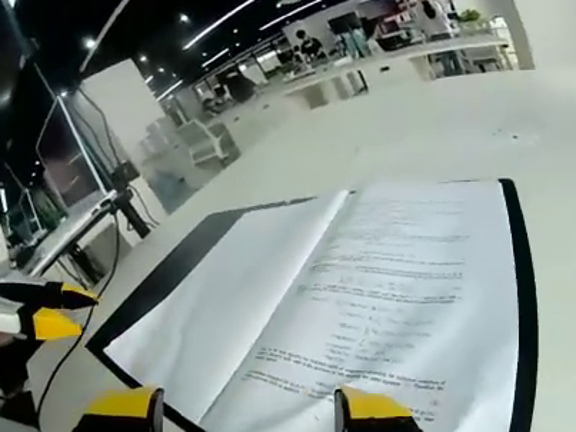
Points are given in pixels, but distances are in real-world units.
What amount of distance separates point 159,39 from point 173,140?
2293 mm

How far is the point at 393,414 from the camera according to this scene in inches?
3.31

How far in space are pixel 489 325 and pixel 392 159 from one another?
31.7cm

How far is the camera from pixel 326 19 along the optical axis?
4.648m

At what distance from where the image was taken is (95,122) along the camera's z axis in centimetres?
376.4

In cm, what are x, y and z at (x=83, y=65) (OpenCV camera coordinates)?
(-283.8, -240.2, 331.5)

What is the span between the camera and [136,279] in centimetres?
44.9

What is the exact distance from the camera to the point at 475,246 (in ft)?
0.677

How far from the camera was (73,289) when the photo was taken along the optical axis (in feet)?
0.896

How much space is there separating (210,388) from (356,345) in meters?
0.110

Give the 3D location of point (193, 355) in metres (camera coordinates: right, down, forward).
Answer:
(-0.079, 0.118, 0.228)

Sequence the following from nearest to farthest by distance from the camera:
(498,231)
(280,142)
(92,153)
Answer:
(498,231), (92,153), (280,142)

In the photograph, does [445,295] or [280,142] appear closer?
[445,295]

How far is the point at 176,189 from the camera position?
3.897 metres

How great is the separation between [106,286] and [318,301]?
0.449 metres

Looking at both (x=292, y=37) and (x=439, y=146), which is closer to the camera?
(x=439, y=146)

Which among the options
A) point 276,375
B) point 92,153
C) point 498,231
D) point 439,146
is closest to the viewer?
point 276,375

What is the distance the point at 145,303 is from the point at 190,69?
512.1 centimetres

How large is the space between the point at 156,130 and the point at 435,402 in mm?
4083

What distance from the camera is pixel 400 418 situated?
0.267 feet

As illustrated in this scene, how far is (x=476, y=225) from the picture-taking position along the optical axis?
0.226 meters

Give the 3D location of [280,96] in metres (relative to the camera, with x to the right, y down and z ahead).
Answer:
(-0.035, -1.094, 2.619)

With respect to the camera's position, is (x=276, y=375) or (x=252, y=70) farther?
(x=252, y=70)
